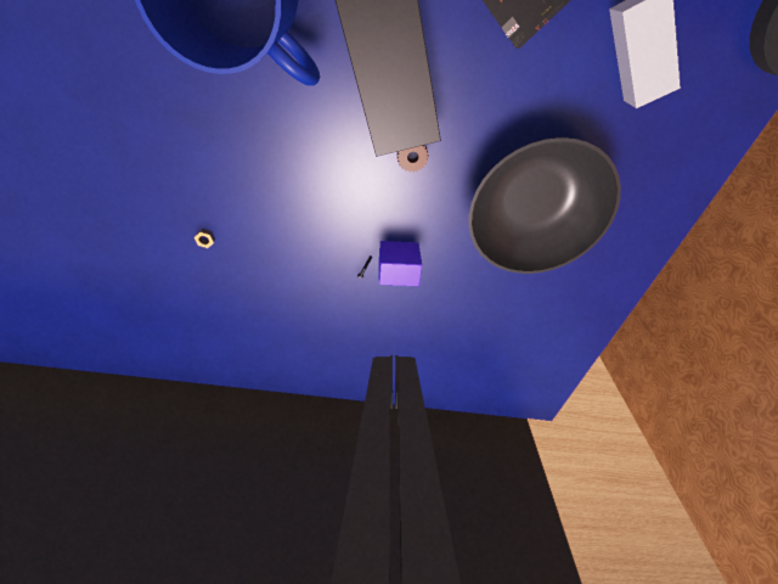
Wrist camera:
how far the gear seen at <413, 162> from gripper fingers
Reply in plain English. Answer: The distance separating the gear seen at <413, 162> from the fingertips is 275 millimeters.
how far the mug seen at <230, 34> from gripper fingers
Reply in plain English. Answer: The distance separating the mug seen at <230, 34> from the fingertips is 308 millimeters.
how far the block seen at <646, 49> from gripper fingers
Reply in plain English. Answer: The distance separating the block seen at <646, 49> from the fingertips is 335 millimeters.
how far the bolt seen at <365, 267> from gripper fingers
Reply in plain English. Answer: The distance separating the bolt seen at <365, 267> from the fingertips is 314 millimeters.
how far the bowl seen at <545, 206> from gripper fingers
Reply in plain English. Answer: The distance separating the bowl seen at <545, 206> from the fingertips is 331 millimeters.
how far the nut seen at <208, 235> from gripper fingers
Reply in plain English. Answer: The distance separating the nut seen at <208, 235> from the fingertips is 340 millimeters.
